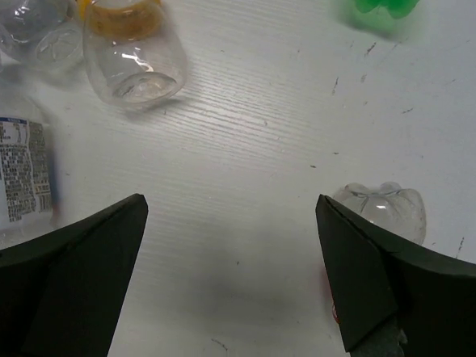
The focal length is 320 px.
Input: If the hand keeps moving straight where it points, how far until the fingertips are level with the orange-labelled bottle? [millimeters] Digits only.
Output: 136
Input: Is the gripper to the left of the orange-labelled bottle in the image? Return a boolean.
Output: False
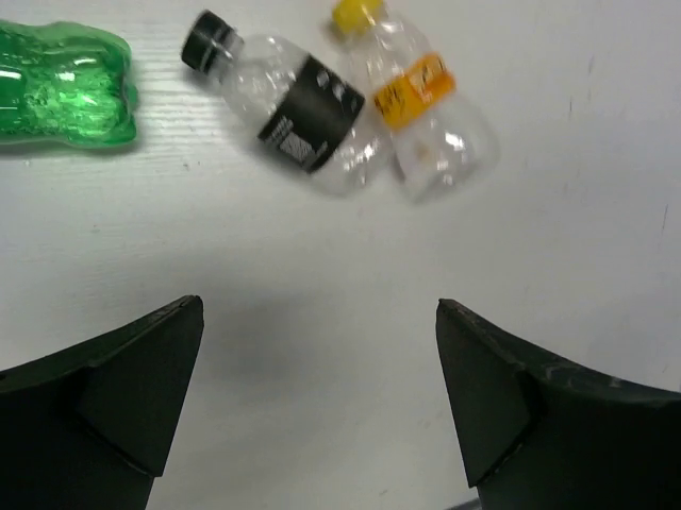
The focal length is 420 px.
Input: If the hand keeps moving straight where it points, how far until the fingertips are level with the orange-labelled bottle at x=420, y=101? [millimeters] Digits only.
Output: 161
Input: Is the gripper to the left of the black-capped bottle at x=303, y=118 in the image? Return a boolean.
Output: False
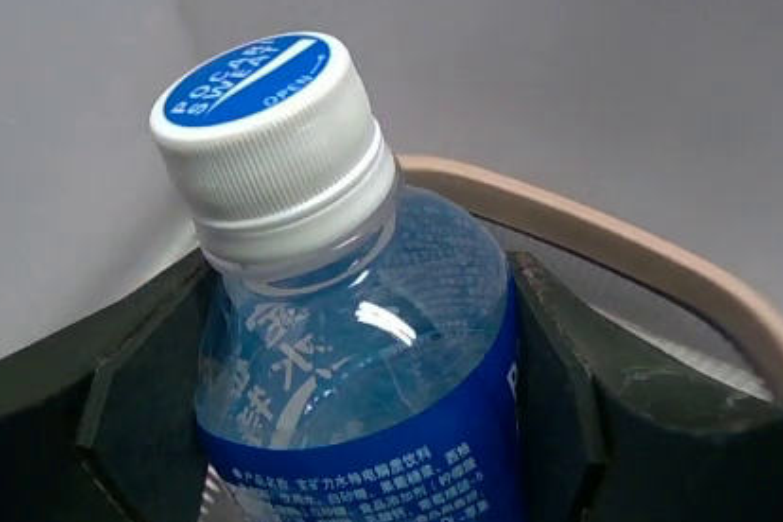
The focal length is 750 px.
Input: If the hand keeps moving straight where it points, how far until the fingertips are level with the bin at x=598, y=231? [millimeters] Digits only.
Output: 107
Input: Is the gripper to the left of the bin at x=598, y=231 in the image? Return a boolean.
Output: True
